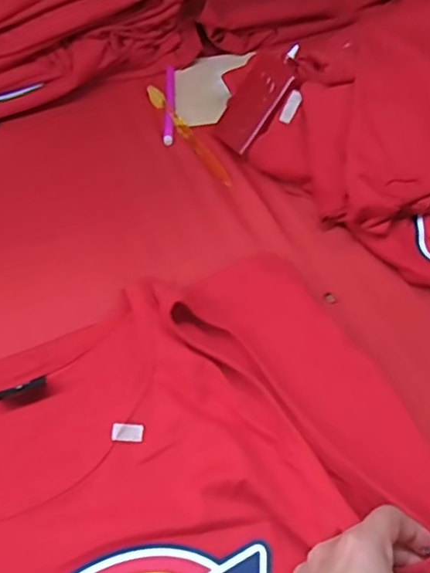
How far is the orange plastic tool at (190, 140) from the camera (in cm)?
64.6
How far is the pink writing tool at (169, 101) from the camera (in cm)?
68.0
